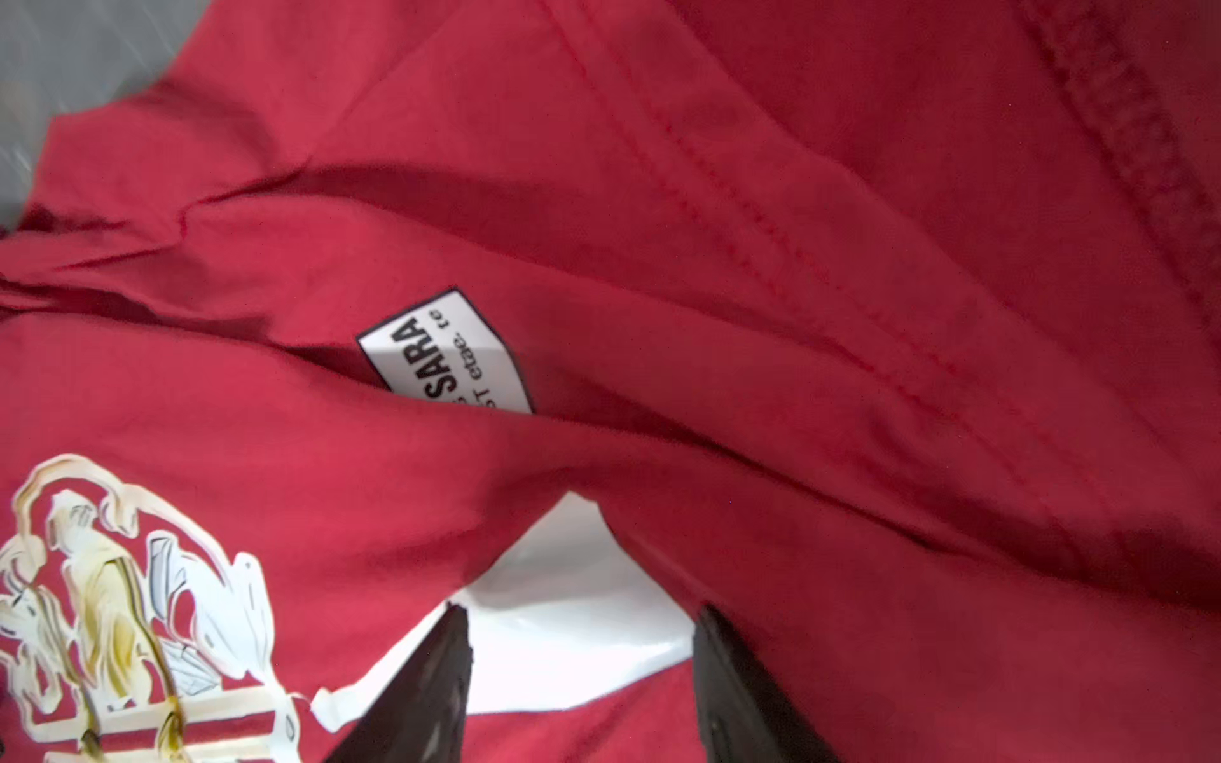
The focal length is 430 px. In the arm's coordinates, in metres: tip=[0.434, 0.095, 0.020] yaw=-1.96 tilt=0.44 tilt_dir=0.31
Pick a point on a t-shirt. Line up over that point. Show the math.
T-shirt: at (820, 250)
Spot straight below the gripper: (581, 625)
Error right in the image ≈ 0.044 m
Error up in the image ≈ 0.074 m
Image right, in the arm's axes = (cos(yaw), sin(yaw)) = (cos(-1.96), sin(-1.96)) = (-0.379, -0.925)
Image up, in the arm's axes = (-sin(yaw), cos(yaw)) = (0.925, -0.379)
Move = error right × image right + error up × image up = 0.044 × (-0.379, -0.925) + 0.074 × (0.925, -0.379) = (0.052, -0.069) m
Goal = tip + move = (0.434, 0.095) + (0.052, -0.069) = (0.486, 0.026) m
Distance to move = √(0.052² + (-0.069)²) = 0.086 m
Lined up before the move (within 0.02 m)? 0.086 ≥ 0.02, so no
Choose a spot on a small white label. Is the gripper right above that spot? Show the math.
Small white label: at (439, 356)
Spot straight below the gripper: (581, 625)
Error right in the image ≈ -0.037 m
Error up in the image ≈ 0.055 m
Image right, in the arm's axes = (cos(yaw), sin(yaw)) = (cos(-1.96), sin(-1.96)) = (-0.379, -0.925)
Image up, in the arm's axes = (-sin(yaw), cos(yaw)) = (0.925, -0.379)
Move = error right × image right + error up × image up = -0.037 × (-0.379, -0.925) + 0.055 × (0.925, -0.379) = (0.065, 0.013) m
Goal = tip + move = (0.434, 0.095) + (0.065, 0.013) = (0.499, 0.108) m
Distance to move = √(0.065² + 0.013²) = 0.066 m
Lined up (within 0.02 m)? 0.066 ≥ 0.02, so no
